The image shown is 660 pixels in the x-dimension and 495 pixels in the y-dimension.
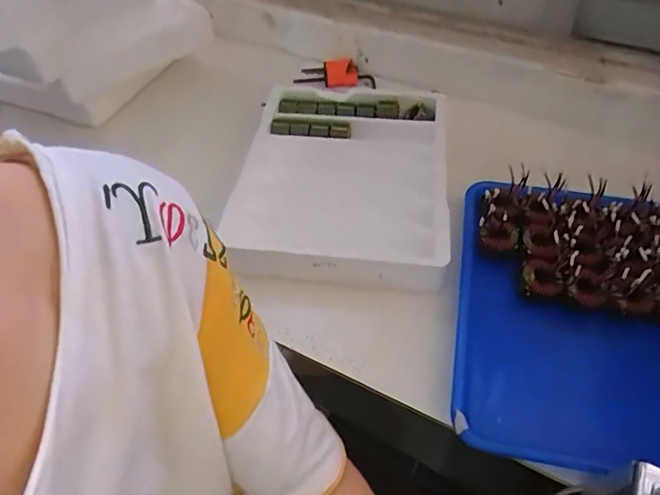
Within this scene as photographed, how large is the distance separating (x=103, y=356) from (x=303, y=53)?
2.291 ft

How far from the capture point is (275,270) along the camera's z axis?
53.1 cm

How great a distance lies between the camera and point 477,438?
1.318 feet

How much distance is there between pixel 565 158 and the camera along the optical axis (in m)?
0.797

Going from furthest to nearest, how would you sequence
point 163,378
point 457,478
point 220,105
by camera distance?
point 457,478 > point 220,105 > point 163,378

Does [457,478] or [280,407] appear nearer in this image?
[280,407]

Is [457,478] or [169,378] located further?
[457,478]

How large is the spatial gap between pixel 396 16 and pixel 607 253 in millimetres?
503

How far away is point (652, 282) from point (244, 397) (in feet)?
1.410

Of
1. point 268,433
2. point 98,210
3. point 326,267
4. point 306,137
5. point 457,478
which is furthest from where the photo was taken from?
point 457,478

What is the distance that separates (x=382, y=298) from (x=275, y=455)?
9.34 inches

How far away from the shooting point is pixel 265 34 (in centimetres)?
82.1

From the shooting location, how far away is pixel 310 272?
20.37 inches

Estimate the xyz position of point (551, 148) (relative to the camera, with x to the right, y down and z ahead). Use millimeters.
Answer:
(368, -165, 790)

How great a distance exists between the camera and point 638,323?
471 millimetres

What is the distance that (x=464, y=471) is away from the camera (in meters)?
0.858

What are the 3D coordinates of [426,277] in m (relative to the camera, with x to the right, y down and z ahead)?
(0.100, 0.031, 0.493)

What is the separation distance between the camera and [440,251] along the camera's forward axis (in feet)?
1.612

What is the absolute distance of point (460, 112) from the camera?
772mm

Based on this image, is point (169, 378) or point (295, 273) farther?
point (295, 273)

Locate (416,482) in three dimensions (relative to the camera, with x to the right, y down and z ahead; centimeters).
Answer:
(16.1, 43.7, 88.5)

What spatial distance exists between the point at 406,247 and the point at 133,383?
332mm

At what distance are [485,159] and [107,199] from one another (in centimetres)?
73.6
